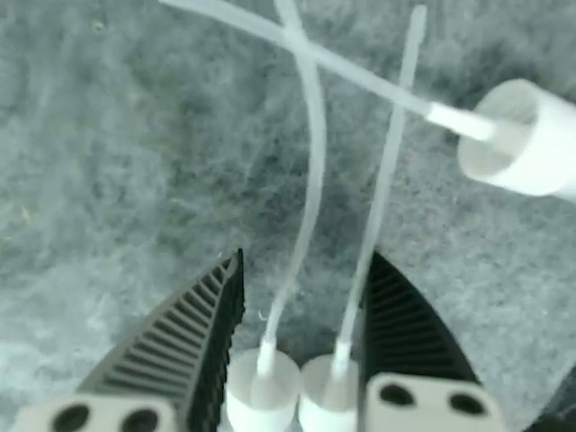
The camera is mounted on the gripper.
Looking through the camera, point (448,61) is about 3.8 inches away.
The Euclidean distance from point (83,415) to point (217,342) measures 1.3 inches.
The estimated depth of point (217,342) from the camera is 3.9 inches.
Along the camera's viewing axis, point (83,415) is 2.8 inches out.
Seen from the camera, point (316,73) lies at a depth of 3.8 inches.
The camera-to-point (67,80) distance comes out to 3.9 inches.
